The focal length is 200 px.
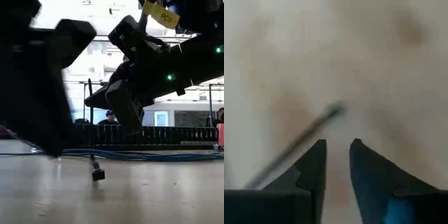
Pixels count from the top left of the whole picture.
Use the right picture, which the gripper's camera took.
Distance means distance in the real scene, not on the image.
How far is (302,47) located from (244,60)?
6.1 cm

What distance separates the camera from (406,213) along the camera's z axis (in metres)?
0.054

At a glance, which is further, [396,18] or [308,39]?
[308,39]

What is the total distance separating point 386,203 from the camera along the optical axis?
0.066 metres

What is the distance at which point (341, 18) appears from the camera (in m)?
0.148

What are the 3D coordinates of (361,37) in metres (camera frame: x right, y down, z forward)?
(0.017, -0.052, 0.140)

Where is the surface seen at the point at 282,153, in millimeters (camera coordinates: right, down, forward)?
(-40, 31, 149)

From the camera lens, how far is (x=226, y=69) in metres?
0.184

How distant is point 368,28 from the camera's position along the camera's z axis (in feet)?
0.457

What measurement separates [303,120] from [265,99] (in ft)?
0.133

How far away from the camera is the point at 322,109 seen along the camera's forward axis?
14.3 cm

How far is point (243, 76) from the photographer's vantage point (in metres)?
0.175

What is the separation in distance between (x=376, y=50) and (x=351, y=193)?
0.308ft

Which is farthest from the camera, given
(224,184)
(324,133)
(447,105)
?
(224,184)

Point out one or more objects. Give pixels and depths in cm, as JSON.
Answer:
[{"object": "thin dark strip", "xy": [307, 134], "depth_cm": 14.4}]

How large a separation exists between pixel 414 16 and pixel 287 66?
0.314 ft

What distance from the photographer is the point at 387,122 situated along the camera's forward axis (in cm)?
12.6

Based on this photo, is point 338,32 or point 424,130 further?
point 338,32
